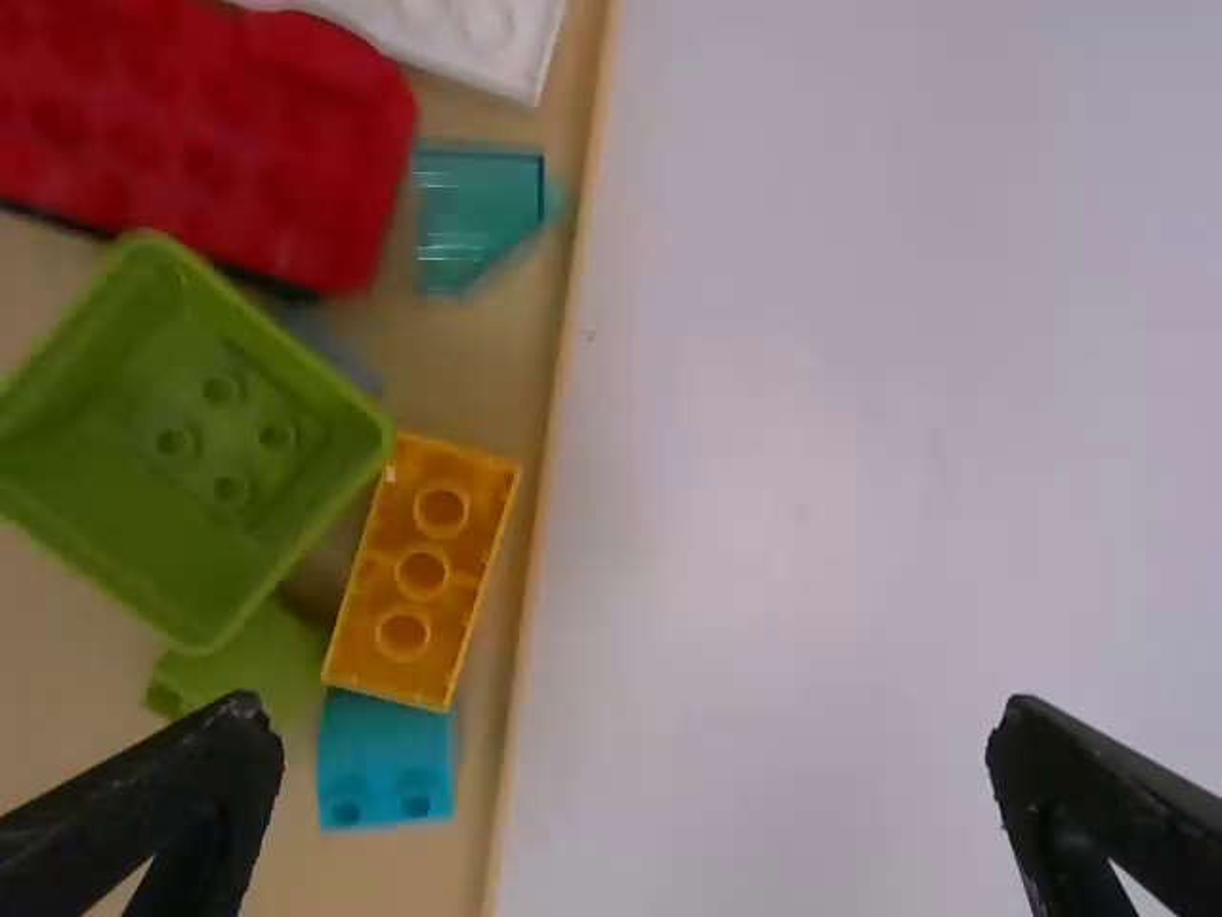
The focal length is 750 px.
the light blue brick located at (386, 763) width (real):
3.3 centimetres
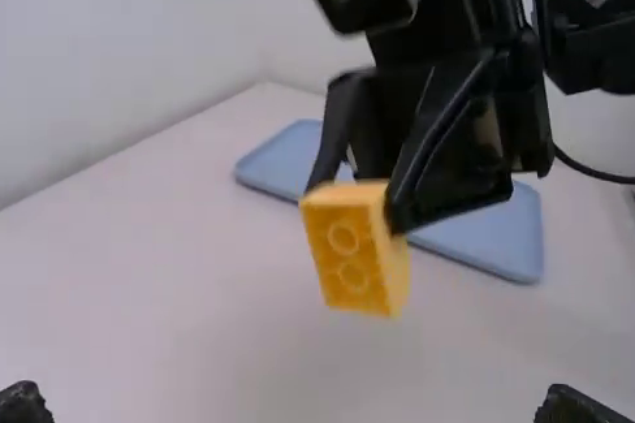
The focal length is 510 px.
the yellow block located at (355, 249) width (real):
3.4 centimetres
